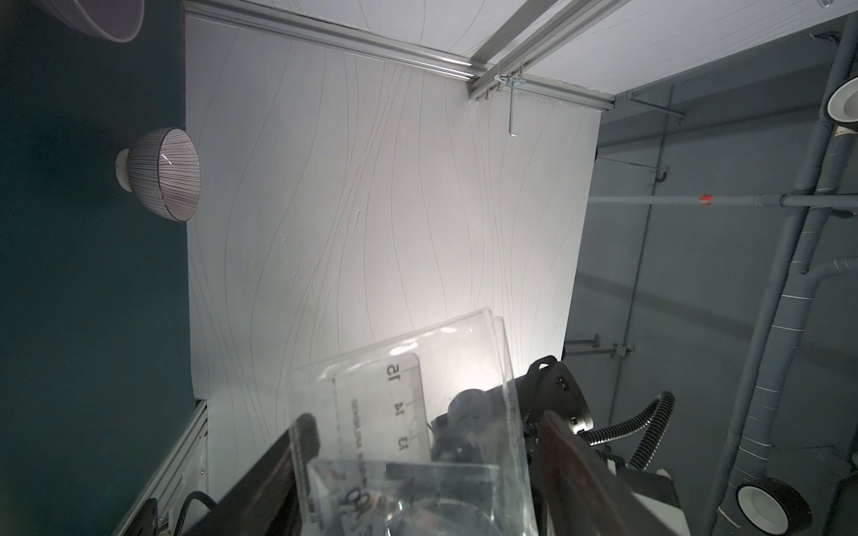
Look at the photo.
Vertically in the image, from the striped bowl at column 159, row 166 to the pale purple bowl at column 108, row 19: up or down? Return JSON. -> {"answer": "up"}
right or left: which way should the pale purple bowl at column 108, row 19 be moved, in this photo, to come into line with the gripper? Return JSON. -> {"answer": "right"}
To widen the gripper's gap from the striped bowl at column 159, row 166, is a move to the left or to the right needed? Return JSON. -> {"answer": "right"}
